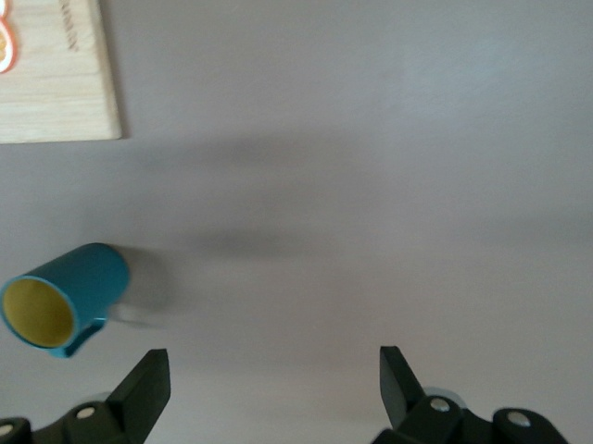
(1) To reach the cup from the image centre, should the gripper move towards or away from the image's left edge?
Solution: Towards.
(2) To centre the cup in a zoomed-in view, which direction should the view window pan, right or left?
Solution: Left.
